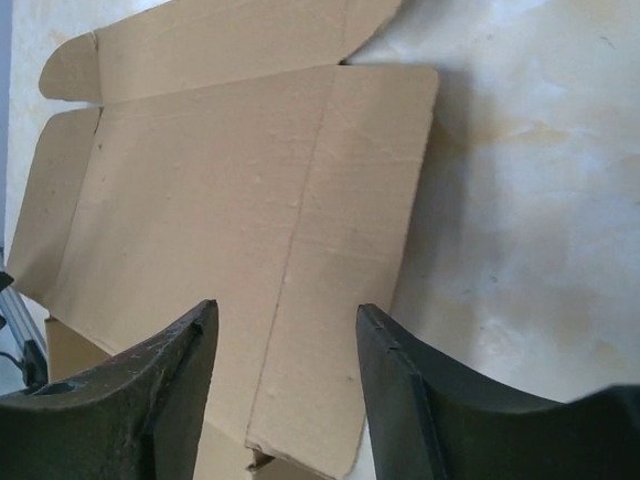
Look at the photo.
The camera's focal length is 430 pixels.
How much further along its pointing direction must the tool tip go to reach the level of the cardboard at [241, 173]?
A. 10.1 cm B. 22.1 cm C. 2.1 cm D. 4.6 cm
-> A
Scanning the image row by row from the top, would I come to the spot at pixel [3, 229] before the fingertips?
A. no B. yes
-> B
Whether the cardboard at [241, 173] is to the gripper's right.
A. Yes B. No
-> B
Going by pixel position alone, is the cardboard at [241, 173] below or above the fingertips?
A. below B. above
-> B
